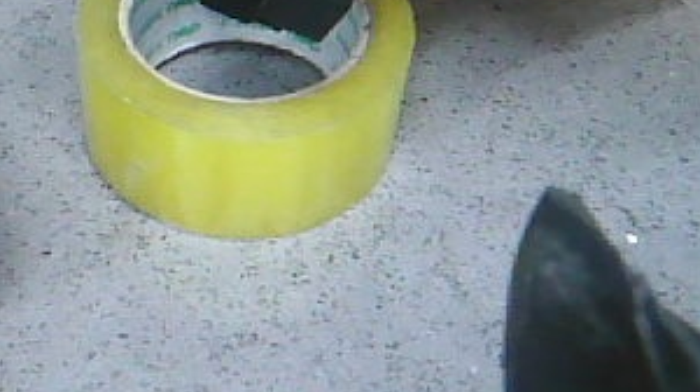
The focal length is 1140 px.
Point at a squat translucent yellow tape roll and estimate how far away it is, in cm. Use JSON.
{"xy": [213, 164], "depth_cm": 34.6}
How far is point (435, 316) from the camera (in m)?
0.34
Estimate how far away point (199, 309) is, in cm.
34.7
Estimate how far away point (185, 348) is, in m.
0.34
